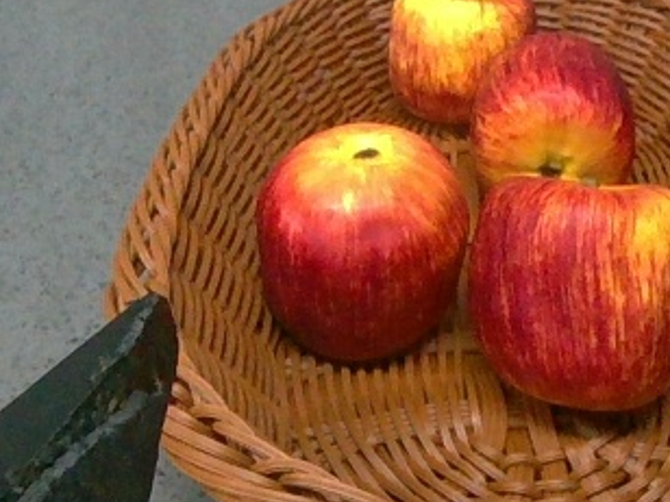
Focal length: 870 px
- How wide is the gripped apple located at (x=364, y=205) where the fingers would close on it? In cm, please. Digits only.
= 6.4
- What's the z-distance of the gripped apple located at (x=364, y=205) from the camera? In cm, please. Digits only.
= 25.6
